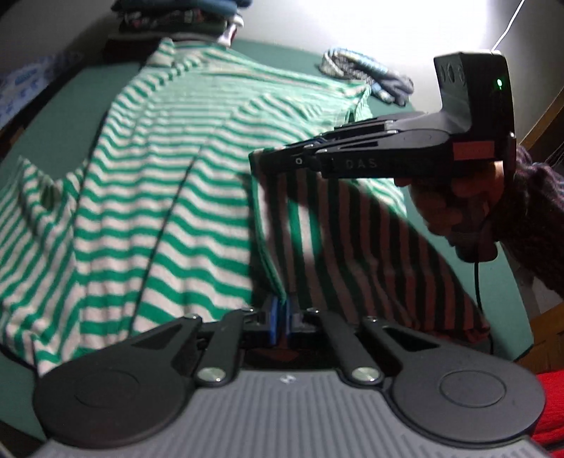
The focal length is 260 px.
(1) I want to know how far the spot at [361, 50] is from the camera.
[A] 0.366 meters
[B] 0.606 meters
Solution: B
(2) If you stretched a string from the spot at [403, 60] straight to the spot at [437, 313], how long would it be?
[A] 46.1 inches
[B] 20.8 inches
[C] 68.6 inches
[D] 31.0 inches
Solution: D
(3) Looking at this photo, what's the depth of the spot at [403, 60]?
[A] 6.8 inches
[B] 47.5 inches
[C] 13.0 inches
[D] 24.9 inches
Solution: D
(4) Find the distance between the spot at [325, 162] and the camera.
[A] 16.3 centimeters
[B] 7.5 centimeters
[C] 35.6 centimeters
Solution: A
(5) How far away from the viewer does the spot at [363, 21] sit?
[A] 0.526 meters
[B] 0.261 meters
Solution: A
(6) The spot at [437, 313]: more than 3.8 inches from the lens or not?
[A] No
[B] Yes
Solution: B
